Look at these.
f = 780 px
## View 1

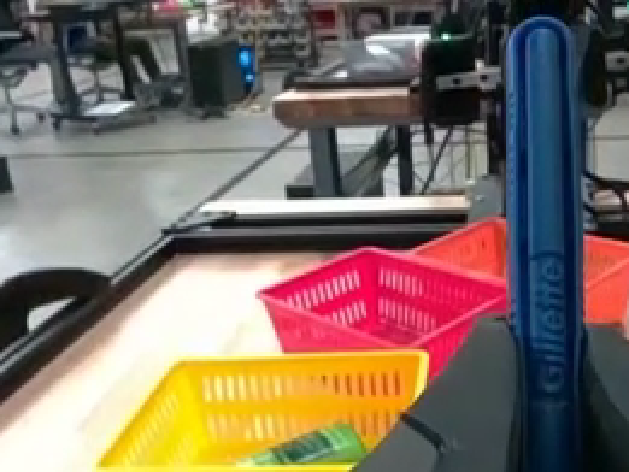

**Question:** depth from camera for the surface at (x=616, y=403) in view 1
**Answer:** 7.6 cm

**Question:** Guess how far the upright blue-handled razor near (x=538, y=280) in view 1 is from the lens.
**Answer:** 9.7 cm

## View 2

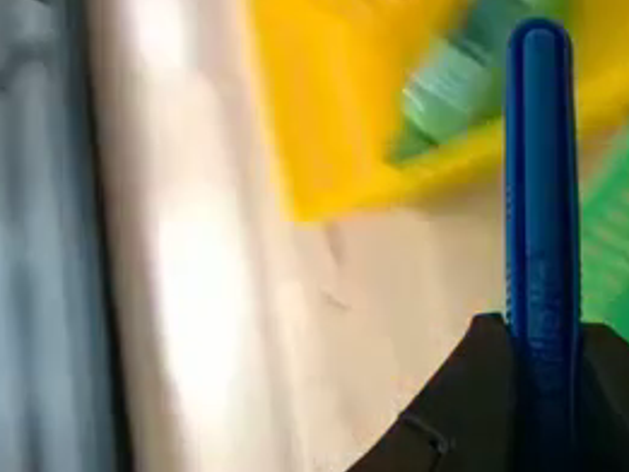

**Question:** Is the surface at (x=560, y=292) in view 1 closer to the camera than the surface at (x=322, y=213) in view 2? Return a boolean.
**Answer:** true

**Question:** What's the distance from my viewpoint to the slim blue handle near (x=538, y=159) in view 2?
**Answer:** 10.1 cm

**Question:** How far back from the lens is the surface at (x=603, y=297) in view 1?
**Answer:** 59.9 cm

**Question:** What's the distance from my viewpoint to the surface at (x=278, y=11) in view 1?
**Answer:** 487.2 cm

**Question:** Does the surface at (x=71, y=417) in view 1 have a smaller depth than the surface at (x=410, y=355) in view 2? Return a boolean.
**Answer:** false

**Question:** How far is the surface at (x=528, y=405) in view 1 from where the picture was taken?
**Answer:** 8.9 cm

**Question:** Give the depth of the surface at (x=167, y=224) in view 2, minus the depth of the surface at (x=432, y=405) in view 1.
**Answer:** 41.3 cm

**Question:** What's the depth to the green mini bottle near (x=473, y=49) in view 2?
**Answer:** 33.3 cm

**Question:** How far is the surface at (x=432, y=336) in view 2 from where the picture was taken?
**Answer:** 35.7 cm

